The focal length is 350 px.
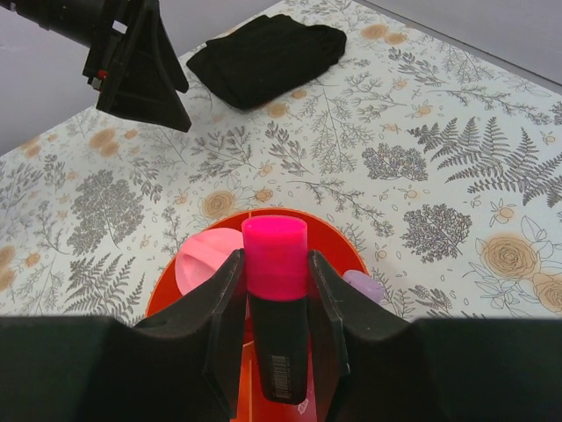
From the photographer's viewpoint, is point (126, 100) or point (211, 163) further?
point (211, 163)

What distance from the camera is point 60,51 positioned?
0.58m

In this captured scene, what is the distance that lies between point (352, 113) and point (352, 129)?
0.03 metres

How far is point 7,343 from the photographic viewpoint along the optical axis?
33 mm

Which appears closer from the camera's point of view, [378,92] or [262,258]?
[262,258]

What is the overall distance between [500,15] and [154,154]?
18.66 inches

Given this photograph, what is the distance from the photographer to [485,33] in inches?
17.33

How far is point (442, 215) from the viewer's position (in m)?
0.32

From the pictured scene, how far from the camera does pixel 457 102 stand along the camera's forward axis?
15.35 inches

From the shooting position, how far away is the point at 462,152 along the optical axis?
35.0 centimetres

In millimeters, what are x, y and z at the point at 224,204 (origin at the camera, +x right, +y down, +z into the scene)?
(-65, -12, 395)

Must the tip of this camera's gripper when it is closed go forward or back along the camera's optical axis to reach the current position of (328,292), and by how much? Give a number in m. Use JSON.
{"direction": "back", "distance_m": 0.053}

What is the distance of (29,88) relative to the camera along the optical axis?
0.60 m

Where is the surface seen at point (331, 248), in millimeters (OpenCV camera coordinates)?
(34, 23, 237)

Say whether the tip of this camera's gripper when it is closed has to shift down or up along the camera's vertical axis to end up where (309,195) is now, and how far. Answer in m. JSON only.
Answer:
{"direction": "up", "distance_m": 0.040}

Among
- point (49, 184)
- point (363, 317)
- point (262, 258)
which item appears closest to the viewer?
point (363, 317)

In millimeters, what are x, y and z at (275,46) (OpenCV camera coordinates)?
(-9, -258, 525)

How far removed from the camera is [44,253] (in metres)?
0.43

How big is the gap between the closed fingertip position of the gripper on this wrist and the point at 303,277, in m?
0.02

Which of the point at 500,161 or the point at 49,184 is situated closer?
the point at 500,161

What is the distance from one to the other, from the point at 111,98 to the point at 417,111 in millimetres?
322

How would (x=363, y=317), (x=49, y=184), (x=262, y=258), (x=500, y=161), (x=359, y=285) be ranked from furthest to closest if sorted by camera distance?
1. (x=49, y=184)
2. (x=500, y=161)
3. (x=359, y=285)
4. (x=262, y=258)
5. (x=363, y=317)

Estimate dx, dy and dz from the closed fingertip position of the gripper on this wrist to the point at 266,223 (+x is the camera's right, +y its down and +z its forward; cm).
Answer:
(-0.5, -1.6, -1.0)

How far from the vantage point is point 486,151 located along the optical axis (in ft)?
1.12

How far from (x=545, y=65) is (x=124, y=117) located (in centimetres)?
45.9

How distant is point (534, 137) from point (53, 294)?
1.764 ft

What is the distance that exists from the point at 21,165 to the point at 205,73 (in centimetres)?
34.1
